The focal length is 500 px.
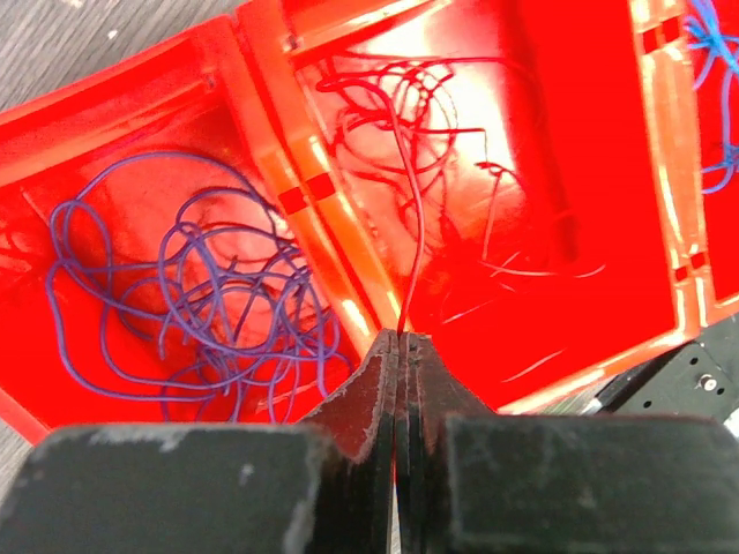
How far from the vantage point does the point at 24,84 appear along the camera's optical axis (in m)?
0.201

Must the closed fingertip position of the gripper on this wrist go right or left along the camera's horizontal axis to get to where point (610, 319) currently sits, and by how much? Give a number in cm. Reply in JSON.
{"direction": "right", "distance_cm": 9.6}

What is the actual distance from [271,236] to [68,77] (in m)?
0.097

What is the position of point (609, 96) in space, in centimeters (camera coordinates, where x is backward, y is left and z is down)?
(-17.7, -8.9, -6.7)

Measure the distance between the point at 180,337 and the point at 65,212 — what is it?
0.071 meters

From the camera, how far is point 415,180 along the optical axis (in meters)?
0.224

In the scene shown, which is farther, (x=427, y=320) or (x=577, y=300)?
(x=427, y=320)

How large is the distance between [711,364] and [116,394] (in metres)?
0.336

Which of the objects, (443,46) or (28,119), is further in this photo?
(443,46)

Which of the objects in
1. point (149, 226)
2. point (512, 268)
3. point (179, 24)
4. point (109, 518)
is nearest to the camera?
point (109, 518)

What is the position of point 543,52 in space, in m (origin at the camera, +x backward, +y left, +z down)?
(-0.207, -0.074, -0.096)

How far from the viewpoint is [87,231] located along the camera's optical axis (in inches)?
8.69

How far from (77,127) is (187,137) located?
0.047 meters

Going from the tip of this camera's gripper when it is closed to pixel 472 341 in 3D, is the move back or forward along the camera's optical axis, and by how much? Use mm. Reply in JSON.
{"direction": "forward", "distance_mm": 88}

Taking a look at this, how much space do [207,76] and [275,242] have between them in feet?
0.282

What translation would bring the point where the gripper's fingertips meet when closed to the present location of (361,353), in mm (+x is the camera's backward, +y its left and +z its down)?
(-23, 13, 8)

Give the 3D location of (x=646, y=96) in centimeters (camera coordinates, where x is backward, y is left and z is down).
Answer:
(-15.7, -9.2, -6.0)

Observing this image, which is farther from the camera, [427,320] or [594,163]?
[427,320]

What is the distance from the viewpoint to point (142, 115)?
0.171 metres

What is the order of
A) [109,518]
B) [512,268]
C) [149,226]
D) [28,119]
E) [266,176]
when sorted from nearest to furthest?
[109,518], [266,176], [28,119], [149,226], [512,268]

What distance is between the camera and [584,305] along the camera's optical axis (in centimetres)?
22.7

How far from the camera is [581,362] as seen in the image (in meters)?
0.199

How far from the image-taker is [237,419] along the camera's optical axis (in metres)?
0.251

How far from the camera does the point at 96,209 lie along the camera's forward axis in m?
0.219

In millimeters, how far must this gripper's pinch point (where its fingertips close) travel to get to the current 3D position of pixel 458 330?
107

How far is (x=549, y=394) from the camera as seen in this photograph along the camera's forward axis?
7.72 inches

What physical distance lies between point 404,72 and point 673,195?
4.73 inches
